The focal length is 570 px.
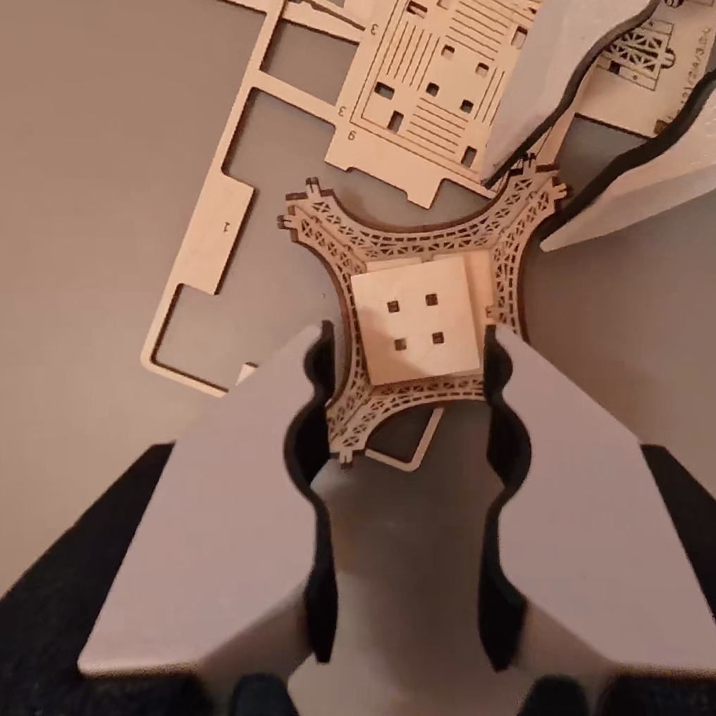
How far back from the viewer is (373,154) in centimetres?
17.0

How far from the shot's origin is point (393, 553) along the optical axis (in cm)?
18.2

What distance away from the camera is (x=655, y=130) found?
0.17m

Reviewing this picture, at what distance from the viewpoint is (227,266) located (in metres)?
0.18

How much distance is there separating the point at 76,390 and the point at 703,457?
0.661 feet

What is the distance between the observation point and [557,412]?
0.10 meters

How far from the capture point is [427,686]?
0.18m

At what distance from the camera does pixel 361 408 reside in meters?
0.16

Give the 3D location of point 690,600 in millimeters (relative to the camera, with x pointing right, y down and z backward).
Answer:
(41, 30, -65)

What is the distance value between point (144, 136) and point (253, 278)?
4.9 centimetres

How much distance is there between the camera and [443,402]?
0.530 ft

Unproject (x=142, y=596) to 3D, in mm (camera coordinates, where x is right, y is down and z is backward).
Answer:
(-26, 30, -71)

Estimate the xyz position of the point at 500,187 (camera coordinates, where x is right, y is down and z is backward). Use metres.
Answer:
(0.042, -0.049, -0.166)

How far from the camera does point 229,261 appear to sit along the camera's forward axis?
0.18 meters
